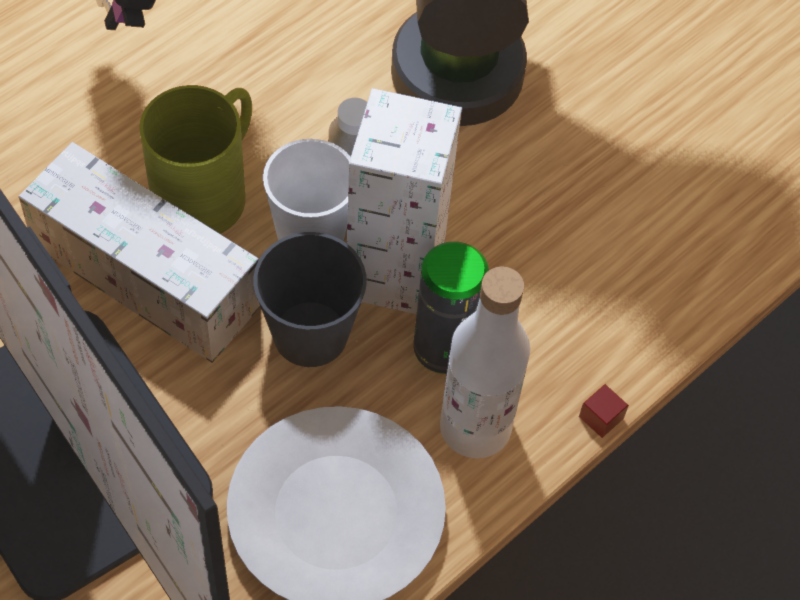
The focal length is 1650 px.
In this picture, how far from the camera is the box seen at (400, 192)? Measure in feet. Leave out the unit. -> 4.1
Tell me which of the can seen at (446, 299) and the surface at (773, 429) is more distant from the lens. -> surface at (773, 429)
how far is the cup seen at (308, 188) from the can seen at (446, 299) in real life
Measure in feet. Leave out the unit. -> 0.7
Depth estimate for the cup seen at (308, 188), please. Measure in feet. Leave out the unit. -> 4.7
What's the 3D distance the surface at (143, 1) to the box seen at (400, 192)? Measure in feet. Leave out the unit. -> 0.9
